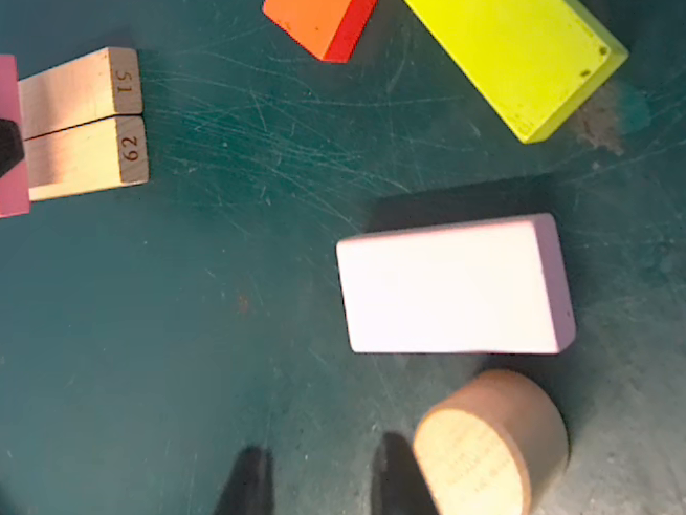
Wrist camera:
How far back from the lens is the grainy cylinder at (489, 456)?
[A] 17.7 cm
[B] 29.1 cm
[A] 17.7 cm
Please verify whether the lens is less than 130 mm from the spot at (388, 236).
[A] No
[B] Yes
[A] No
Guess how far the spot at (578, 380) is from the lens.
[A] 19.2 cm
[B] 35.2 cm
[A] 19.2 cm
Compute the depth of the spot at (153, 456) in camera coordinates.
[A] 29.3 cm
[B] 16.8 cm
[A] 29.3 cm
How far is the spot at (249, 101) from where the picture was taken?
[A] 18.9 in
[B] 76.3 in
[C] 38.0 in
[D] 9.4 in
[D] 9.4 in
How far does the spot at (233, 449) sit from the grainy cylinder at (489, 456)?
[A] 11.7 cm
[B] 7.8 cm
[A] 11.7 cm
